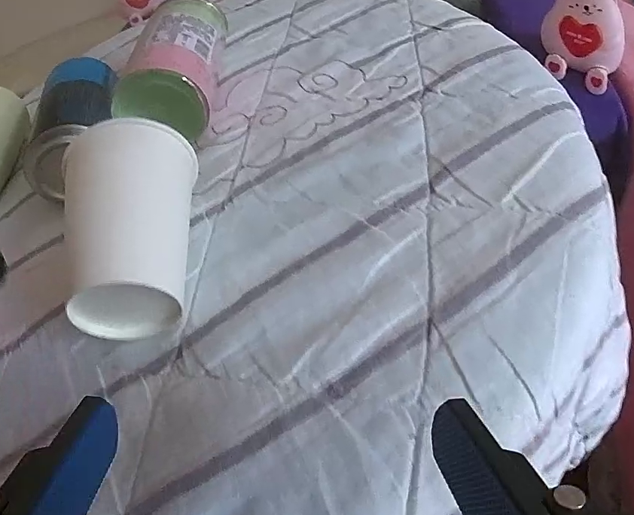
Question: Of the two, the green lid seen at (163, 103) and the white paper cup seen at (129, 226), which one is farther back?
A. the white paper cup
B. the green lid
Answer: B. the green lid

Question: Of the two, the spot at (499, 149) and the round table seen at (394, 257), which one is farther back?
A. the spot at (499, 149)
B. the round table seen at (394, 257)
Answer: A. the spot at (499, 149)

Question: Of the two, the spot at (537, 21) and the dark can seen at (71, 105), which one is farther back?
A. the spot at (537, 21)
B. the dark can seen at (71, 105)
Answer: A. the spot at (537, 21)

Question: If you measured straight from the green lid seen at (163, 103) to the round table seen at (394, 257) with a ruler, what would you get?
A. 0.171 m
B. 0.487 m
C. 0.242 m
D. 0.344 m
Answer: A. 0.171 m

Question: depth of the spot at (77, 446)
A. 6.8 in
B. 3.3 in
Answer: B. 3.3 in

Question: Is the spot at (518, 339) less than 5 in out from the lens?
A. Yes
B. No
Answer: B. No

